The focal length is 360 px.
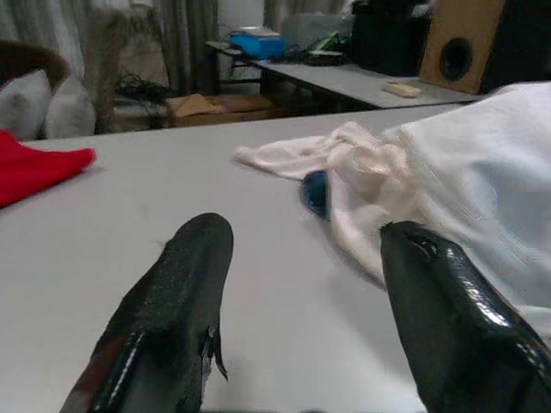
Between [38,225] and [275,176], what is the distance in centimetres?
26.3

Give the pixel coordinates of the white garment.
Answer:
(484,171)

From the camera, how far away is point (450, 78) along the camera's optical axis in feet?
3.248

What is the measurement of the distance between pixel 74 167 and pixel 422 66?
1.009 meters

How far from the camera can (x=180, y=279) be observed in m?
0.068

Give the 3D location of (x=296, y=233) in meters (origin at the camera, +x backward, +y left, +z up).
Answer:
(-0.348, -0.020, -0.027)

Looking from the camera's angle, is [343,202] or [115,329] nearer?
[115,329]

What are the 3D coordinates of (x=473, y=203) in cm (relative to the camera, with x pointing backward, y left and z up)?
(-23.3, -13.1, 0.2)

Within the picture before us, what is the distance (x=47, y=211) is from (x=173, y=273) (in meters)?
0.367

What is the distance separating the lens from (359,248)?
0.307 meters

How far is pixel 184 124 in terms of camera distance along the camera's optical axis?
1253mm

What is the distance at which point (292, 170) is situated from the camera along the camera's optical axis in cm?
46.7

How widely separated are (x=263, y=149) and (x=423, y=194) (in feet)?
0.933

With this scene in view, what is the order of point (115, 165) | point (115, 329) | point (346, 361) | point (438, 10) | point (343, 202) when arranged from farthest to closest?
point (438, 10), point (115, 165), point (343, 202), point (346, 361), point (115, 329)

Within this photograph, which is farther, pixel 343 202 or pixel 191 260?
pixel 343 202

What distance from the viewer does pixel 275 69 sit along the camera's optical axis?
1.211 metres

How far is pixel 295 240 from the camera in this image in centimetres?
33.9

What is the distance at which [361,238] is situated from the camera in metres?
0.316
